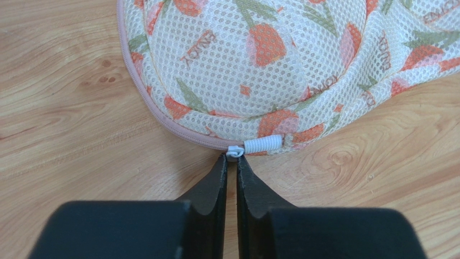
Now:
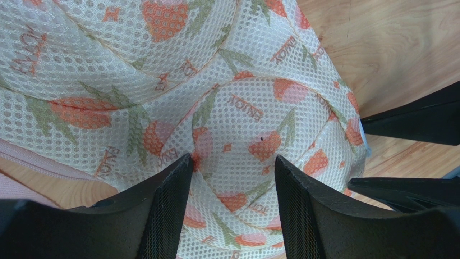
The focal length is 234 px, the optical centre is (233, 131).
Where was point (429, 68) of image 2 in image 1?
out of view
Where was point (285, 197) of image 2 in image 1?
on the gripper
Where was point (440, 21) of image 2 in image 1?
out of view
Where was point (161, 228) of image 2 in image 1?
on the gripper
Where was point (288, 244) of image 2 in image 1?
on the gripper
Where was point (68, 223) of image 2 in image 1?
on the gripper
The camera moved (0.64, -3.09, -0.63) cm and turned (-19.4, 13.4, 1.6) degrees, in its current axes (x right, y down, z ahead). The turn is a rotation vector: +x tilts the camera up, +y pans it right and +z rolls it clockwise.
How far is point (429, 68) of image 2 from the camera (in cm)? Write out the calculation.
Same point in image 1: out of view, so can't triangulate
Estimated depth ~ 22.5 cm
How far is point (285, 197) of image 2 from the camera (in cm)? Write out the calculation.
Same point in image 1: it moves with the camera, so can't triangulate
Estimated depth ~ 11.4 cm
